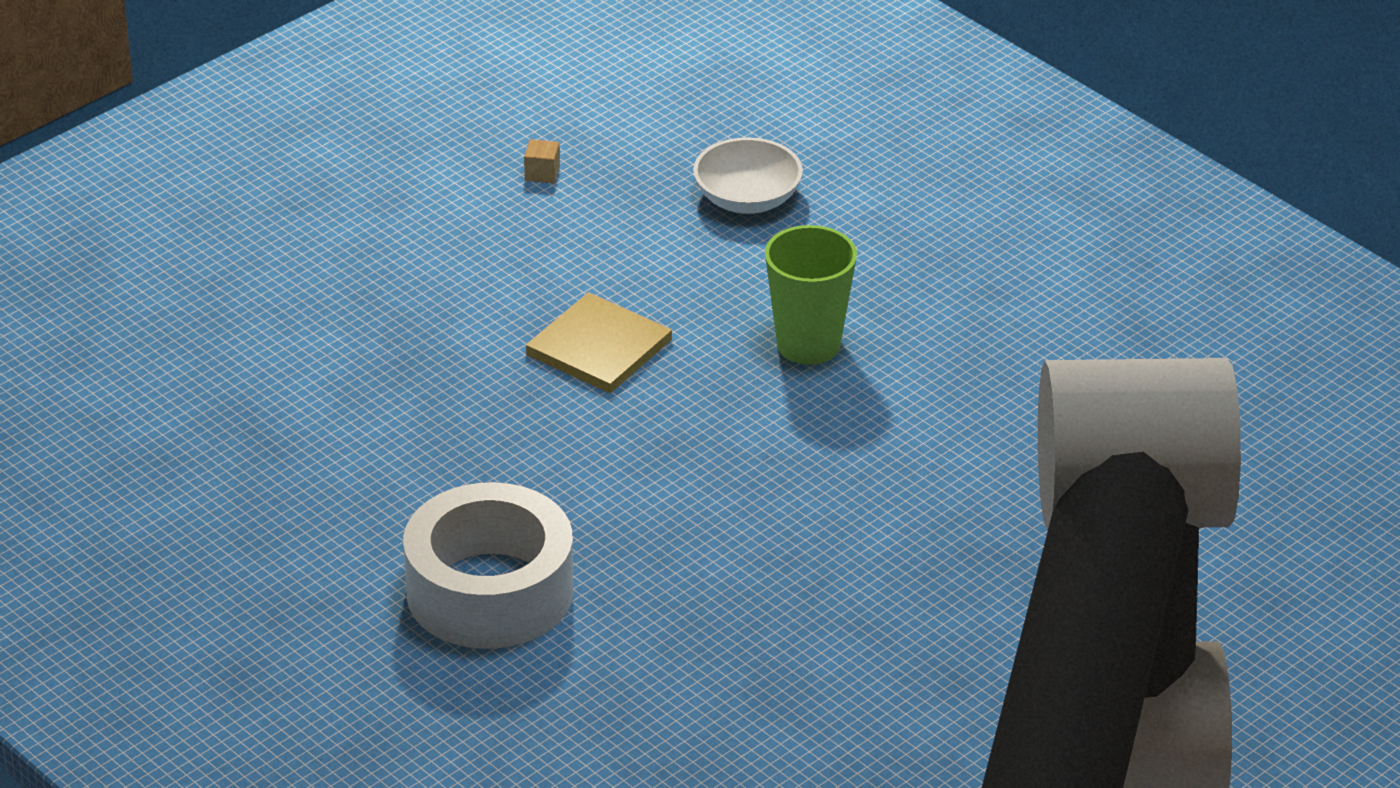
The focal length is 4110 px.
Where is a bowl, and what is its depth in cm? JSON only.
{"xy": [747, 174], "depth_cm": 309.7}
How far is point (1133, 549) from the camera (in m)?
2.308
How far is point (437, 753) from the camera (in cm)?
262.4
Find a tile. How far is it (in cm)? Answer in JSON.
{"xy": [599, 342], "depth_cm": 293.3}
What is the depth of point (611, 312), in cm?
296.0
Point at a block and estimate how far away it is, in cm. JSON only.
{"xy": [542, 161], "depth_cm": 308.3}
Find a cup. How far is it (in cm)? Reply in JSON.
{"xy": [810, 290], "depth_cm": 287.6}
